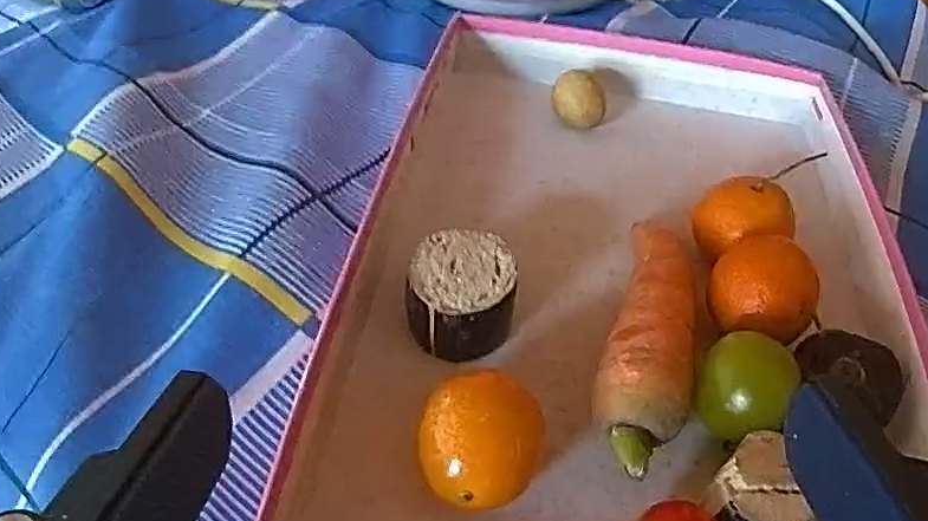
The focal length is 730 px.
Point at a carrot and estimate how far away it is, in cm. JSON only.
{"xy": [647, 334], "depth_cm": 20.3}
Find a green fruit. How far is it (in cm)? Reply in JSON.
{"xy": [745, 381], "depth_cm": 18.8}
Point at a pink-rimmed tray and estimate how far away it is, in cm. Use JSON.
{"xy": [520, 199], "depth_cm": 28.1}
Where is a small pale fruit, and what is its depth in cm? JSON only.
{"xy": [581, 98], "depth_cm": 31.0}
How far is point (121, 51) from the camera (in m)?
0.34
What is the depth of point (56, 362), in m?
0.20
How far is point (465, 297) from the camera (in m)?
0.21
